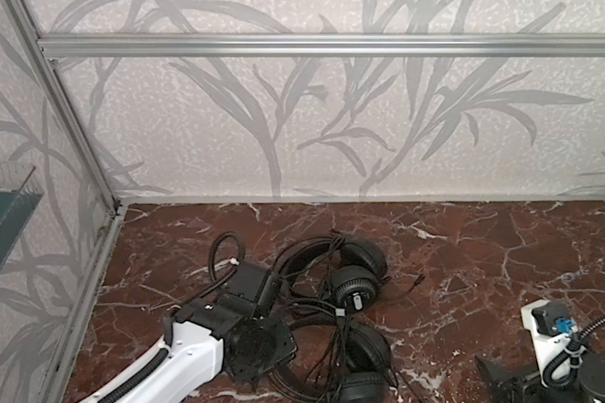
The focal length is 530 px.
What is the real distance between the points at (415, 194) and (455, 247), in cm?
18.7
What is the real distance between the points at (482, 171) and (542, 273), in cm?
27.5
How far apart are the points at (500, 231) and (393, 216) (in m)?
0.24
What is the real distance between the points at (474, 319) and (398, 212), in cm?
31.1
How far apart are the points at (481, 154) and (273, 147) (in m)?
0.46
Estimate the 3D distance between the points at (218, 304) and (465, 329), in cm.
53.1
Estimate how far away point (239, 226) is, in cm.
120.0
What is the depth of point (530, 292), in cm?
107.4
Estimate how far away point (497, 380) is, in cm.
61.5
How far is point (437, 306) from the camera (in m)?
1.05
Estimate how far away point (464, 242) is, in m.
1.16
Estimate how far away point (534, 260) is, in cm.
113.5
